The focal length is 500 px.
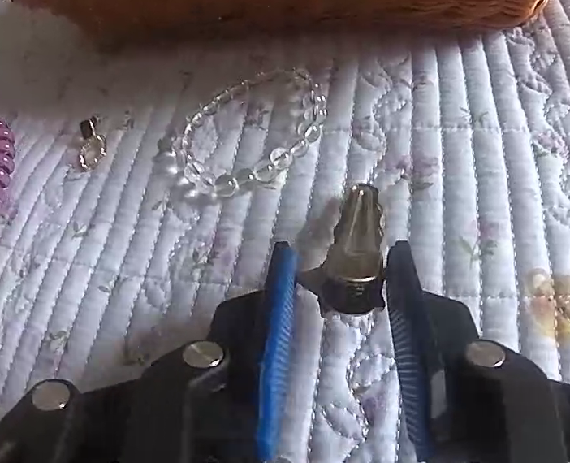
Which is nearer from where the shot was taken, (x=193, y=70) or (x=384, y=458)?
(x=384, y=458)

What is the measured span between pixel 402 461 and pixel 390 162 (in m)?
0.10

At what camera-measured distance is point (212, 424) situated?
0.08m

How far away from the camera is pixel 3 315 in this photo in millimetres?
170

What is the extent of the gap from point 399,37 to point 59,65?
187 mm

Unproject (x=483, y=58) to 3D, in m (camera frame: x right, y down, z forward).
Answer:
(0.082, -0.070, 0.188)

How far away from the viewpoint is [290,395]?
0.438 feet

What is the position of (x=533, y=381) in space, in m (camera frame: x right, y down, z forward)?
(0.038, 0.025, 0.070)

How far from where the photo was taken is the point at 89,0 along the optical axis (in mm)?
200

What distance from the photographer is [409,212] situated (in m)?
0.15

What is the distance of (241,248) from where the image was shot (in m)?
0.16

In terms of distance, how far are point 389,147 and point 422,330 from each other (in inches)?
3.79

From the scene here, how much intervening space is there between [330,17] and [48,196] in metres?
0.15

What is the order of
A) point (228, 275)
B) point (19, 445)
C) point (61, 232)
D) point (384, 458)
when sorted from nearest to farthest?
point (19, 445) < point (384, 458) < point (228, 275) < point (61, 232)

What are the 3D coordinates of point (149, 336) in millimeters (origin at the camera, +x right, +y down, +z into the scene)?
(-43, 35, 155)

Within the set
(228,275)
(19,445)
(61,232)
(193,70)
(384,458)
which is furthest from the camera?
(193,70)

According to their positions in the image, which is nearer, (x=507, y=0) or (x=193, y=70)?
(x=507, y=0)

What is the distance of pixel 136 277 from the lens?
0.17m

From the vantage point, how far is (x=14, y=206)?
199 mm

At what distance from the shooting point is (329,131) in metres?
0.18

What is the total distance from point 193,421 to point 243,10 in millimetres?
183

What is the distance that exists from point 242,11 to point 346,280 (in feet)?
0.47

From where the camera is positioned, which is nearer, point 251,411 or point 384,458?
point 251,411
